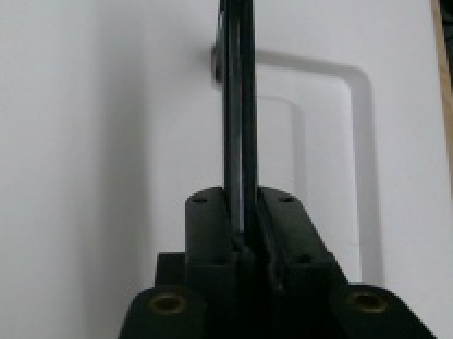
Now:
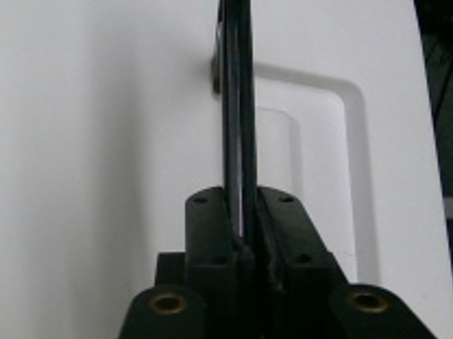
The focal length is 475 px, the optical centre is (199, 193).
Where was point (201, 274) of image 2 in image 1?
on the gripper
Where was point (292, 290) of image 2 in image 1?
on the gripper
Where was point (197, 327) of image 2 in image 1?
on the gripper
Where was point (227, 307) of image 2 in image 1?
on the gripper
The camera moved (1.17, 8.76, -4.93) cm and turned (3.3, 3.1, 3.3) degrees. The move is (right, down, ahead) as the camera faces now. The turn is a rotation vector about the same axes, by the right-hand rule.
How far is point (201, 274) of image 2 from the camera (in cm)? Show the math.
In image 1: it moves with the camera, so can't triangulate
Depth by eye: about 7.8 cm
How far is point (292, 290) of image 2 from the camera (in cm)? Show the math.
In image 1: it moves with the camera, so can't triangulate
Depth by eye: about 7.6 cm
